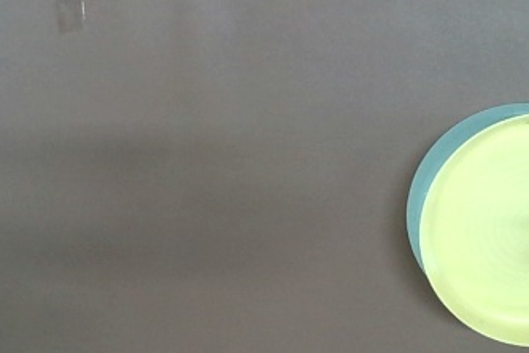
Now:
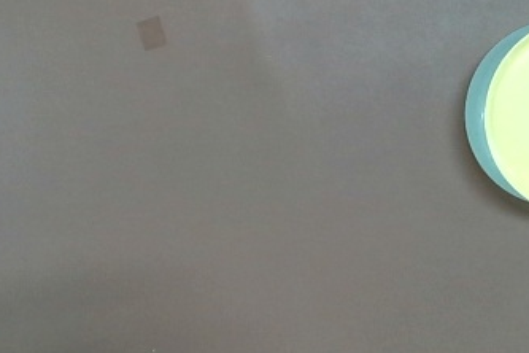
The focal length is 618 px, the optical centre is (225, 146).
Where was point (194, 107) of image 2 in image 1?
[102, 111]
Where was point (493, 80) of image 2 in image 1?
[446, 164]
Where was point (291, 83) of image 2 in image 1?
[217, 109]
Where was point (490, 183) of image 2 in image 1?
[418, 274]
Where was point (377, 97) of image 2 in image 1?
[312, 148]
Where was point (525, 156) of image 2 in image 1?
[463, 257]
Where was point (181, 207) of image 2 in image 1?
[68, 218]
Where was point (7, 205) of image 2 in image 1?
out of view
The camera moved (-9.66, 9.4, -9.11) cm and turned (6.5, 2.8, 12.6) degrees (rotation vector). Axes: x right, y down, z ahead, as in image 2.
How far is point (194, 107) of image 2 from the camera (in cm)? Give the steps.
Same point in image 1: (102, 111)
Lens distortion: small
Corrected for the turn = (102, 111) rotated by (-6.5, -2.8, -12.6) degrees = (73, 212)
Disparity in x = 73 − 194 = -121 px
Pixels from centre = 73 − 225 = -152 px
Depth = (focal length × move right − pixels from centre × move ahead) ÷ disparity = (618 × (-9.66) − (-152) × (-9.11)) ÷ (-121) = (-5969.88 − 1384.72) ÷ (-121) = -7354.6 ÷ (-121) = 60.8 cm
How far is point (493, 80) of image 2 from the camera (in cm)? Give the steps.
Same point in image 1: (446, 164)
Lens distortion: small
Corrected for the turn = (446, 164) rotated by (-6.5, -2.8, -12.6) degrees = (420, 188)
Disparity in y = 188 − 80 = 108 px
Pixels from centre = 188 − 146 = 42 px
Depth = (focal length × move down − pixels from centre × move ahead) ÷ disparity = (618 × 9.4 − 42 × (-9.11)) ÷ 108 = (5809.2 − (-382.62)) ÷ 108 = 6191.82 ÷ 108 = 57.3 cm
